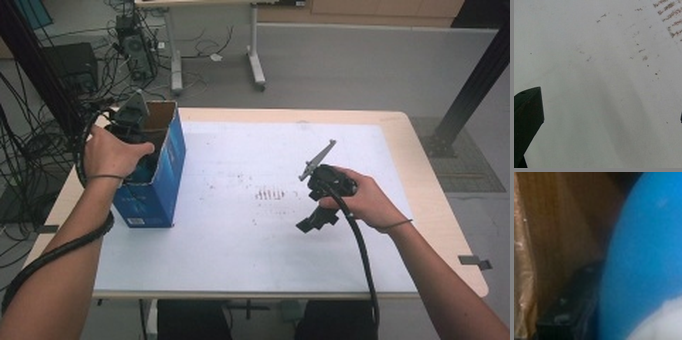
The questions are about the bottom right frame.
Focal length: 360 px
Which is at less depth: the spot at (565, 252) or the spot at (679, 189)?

The spot at (679, 189).

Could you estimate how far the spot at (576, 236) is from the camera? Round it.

10 centimetres.

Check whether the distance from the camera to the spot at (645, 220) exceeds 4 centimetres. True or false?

True.

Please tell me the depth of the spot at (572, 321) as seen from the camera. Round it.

7 centimetres.

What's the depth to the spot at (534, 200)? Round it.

8 centimetres.

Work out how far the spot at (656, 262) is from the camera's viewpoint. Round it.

7 centimetres.

